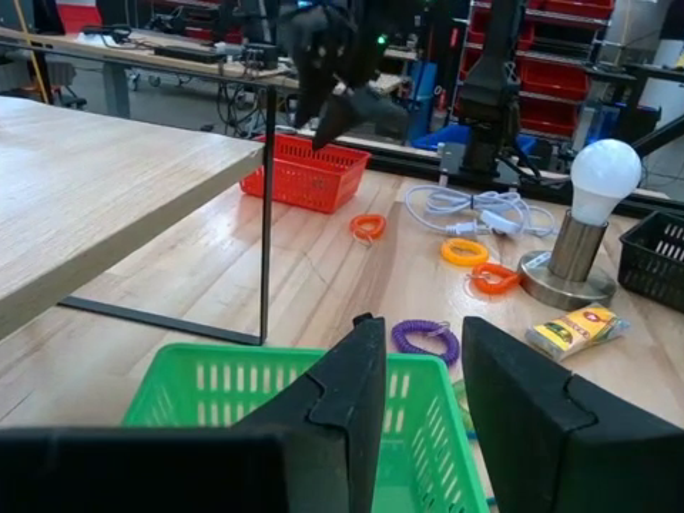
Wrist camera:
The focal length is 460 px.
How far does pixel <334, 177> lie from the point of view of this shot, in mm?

554 mm

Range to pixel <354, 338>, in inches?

3.7 in

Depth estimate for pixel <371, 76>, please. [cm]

46.9 cm

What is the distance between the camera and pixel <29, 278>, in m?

0.143 m

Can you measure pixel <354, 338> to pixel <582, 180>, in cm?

39.3 cm

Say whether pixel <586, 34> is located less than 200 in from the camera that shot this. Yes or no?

yes

